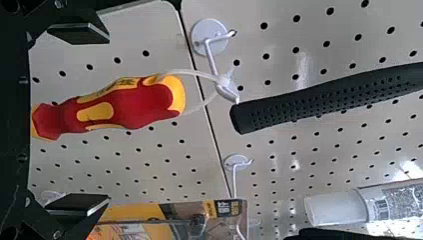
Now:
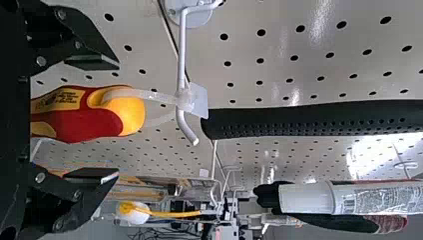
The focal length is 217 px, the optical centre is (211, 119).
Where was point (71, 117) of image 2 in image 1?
[130, 94]
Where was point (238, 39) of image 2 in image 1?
[249, 63]
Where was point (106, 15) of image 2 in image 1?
[144, 52]
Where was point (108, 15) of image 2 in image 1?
[145, 52]
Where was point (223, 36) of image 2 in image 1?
[236, 61]
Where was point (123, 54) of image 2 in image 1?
hidden
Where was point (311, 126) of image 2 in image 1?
[326, 97]
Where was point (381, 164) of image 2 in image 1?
hidden
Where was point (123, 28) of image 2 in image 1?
[156, 61]
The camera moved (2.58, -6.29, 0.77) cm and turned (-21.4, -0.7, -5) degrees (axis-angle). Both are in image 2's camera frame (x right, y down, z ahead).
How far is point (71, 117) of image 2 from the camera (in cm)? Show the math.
Same point in image 1: (130, 94)
Lens distortion: small
With the camera's turn undone = (130, 94) rotated by (21.4, 0.7, 5) degrees = (129, -4)
Shift in y = -4 - 117 = -121 px
Pixels from centre = -4 - 119 = -123 px
Depth = (focal length · move down - pixels from centre · move ahead) / shift = (217 · (-6.29) - (-123) · 0.77) / (-121) = (-1364.93 - (-94.71)) / (-121) = -1270.22 / (-121) = 10.5 cm
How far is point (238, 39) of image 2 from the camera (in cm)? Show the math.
Same point in image 1: (249, 63)
Lens distortion: small
With the camera's turn undone = (249, 63) rotated by (21.4, 0.7, 5) degrees = (269, -33)
Shift in y = -33 - 39 = -72 px
Pixels from centre = -33 - 119 = -152 px
Depth = (focal length · move down - pixels from centre · move ahead) / shift = (217 · (-6.29) - (-152) · 0.77) / (-72) = (-1364.93 - (-117.04)) / (-72) = -1247.89 / (-72) = 17.3 cm
